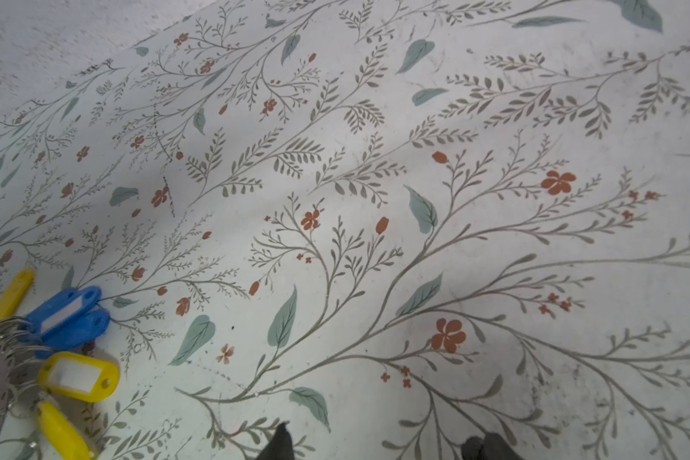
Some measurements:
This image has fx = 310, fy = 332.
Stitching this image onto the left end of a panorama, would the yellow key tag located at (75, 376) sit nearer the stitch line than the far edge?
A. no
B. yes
A.
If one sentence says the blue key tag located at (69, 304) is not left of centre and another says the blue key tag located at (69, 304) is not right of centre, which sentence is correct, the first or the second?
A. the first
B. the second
B.
